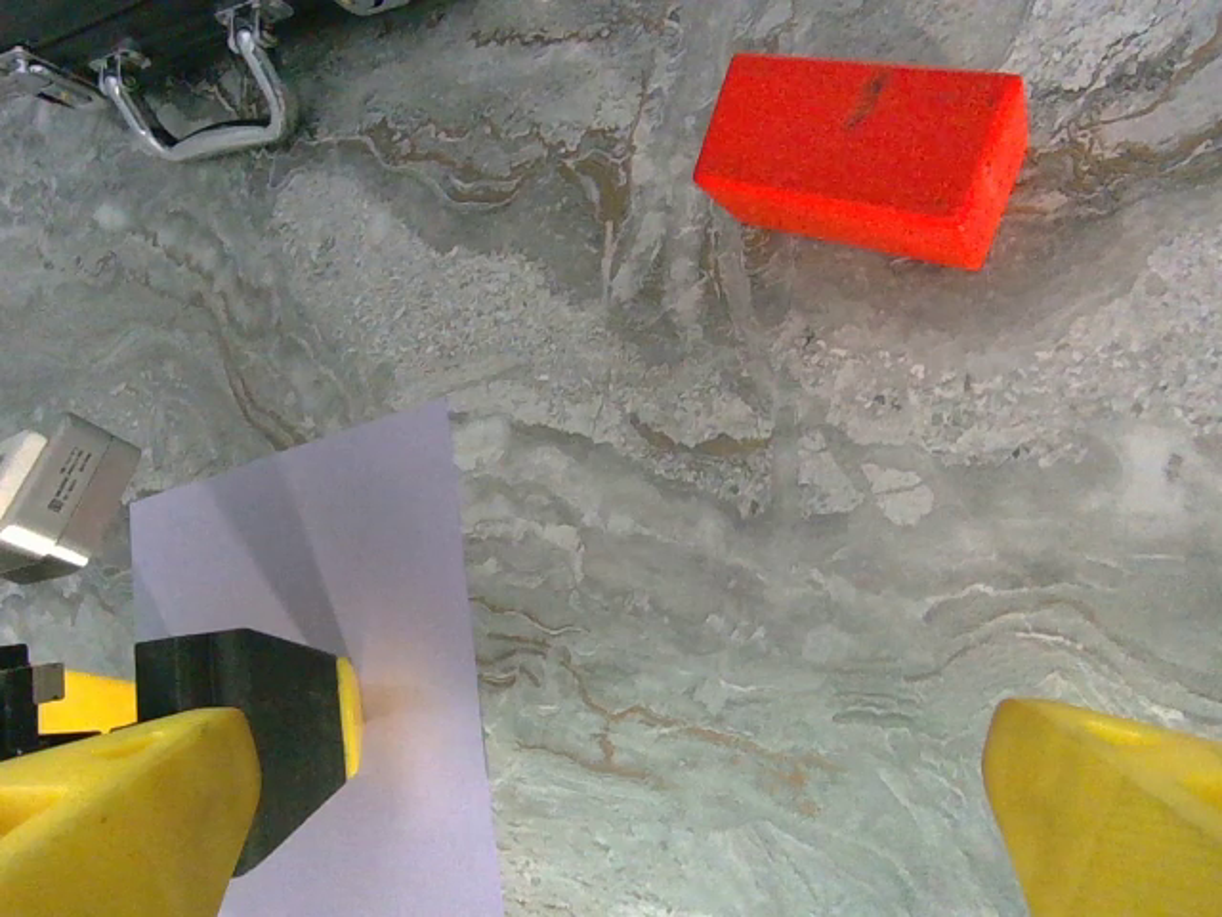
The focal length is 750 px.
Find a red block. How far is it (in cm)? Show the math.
Pixel: (898, 161)
Edge pixels: (713, 119), (1017, 176)
Apparent size = √((1017 − 713)² + (176 − 119)²) = 309 px
Actual size ≈ 6.4 cm
Distance = focal length × actual size / apparent size = 750 × 6.4 / 309 = 15.5 cm
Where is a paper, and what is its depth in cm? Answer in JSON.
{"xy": [325, 545], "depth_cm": 26.5}
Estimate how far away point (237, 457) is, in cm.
29.6
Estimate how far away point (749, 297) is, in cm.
18.9
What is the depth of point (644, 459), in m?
0.201
